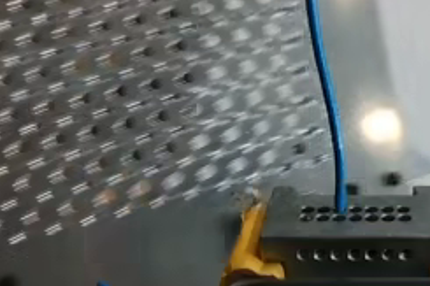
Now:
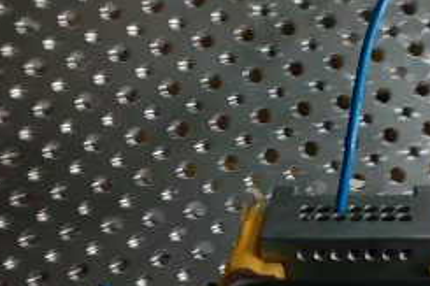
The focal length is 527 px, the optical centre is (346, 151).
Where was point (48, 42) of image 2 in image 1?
out of view
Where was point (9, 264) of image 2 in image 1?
out of view
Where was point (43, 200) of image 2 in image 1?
out of view
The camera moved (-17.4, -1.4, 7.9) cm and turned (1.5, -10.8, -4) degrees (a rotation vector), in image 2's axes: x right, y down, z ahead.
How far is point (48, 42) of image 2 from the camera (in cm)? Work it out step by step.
Same point in image 1: out of view, so can't triangulate
Estimated depth: about 25.2 cm
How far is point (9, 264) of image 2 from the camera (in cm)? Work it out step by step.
Same point in image 1: out of view, so can't triangulate
Estimated depth: about 25.5 cm
